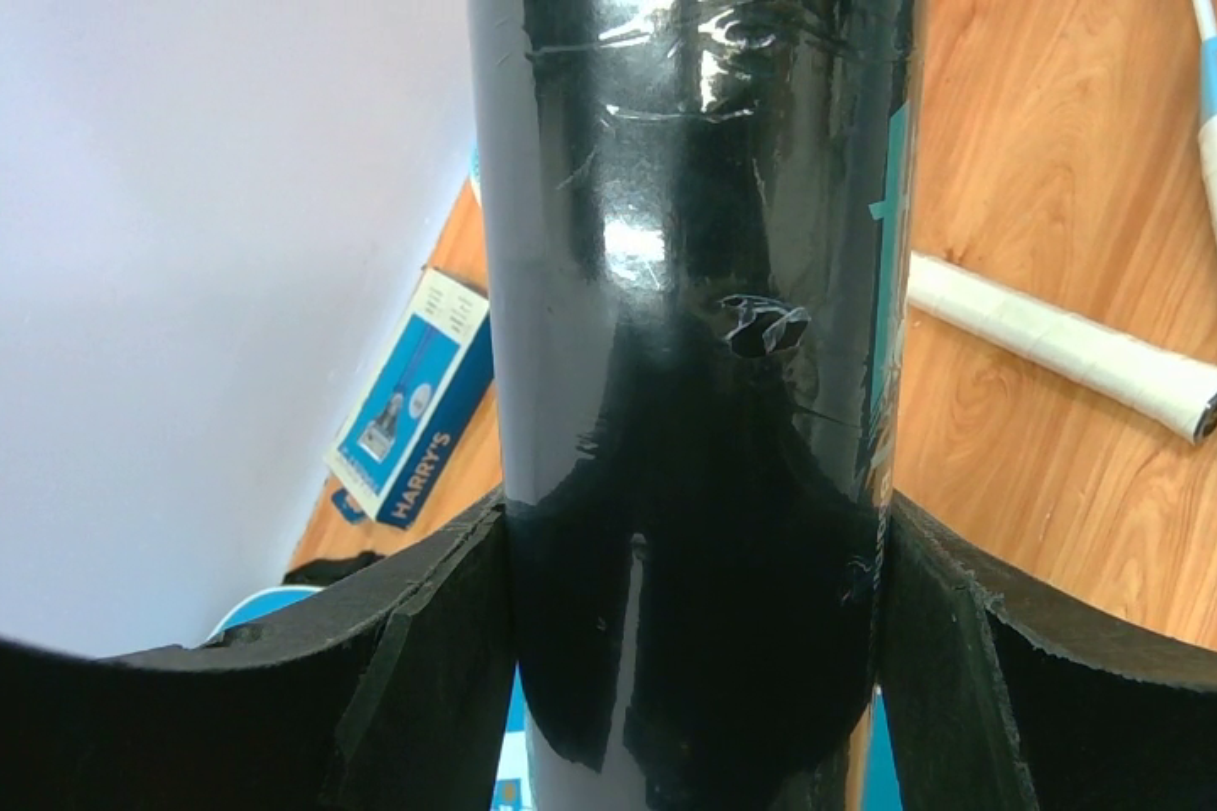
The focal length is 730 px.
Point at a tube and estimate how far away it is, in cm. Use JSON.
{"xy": [697, 125], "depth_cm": 8.3}
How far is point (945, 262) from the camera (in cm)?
36.7
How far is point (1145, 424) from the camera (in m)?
0.306
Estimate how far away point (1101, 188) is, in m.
0.349
